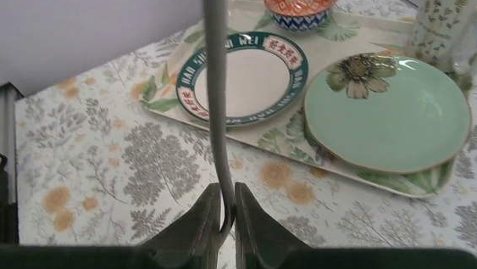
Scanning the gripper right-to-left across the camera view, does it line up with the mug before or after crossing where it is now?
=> before
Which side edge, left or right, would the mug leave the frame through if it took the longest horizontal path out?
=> left
